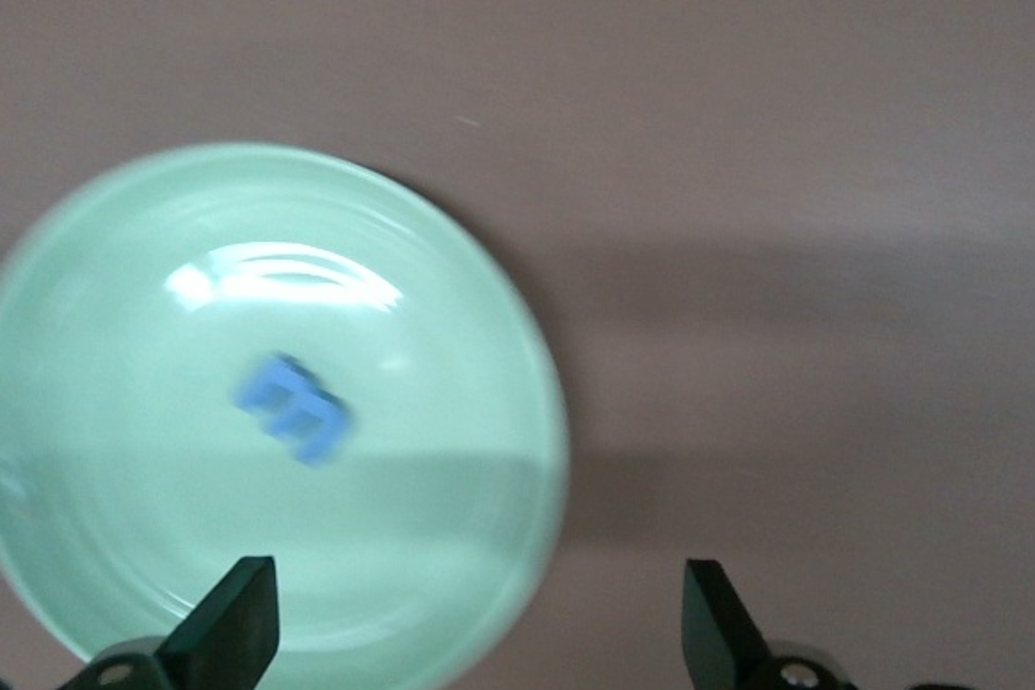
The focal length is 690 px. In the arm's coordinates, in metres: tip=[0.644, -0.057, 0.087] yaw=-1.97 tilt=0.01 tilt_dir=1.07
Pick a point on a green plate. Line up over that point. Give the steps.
Green plate: pixel (120, 475)
Going straight down, the gripper lands at: (497, 495)
Offset right in the picture: about -0.138 m
Offset up in the picture: about 0.007 m
Picture right, in the arm's axes = (cos(yaw), sin(yaw)) = (cos(-1.97), sin(-1.97)) = (-0.389, -0.921)
Picture up, in the arm's axes = (-sin(yaw), cos(yaw)) = (0.921, -0.389)
Move = offset right * picture right + offset up * picture up = -0.138 * (-0.389, -0.921) + 0.007 * (0.921, -0.389) = (0.060, 0.124) m
New position = tip + move = (0.644, -0.057) + (0.060, 0.124) = (0.704, 0.067) m
Length of the move = sqrt(0.060^2 + 0.124^2) = 0.138 m
Already lined up (within 0.02 m)? 0.138 >= 0.02, so no
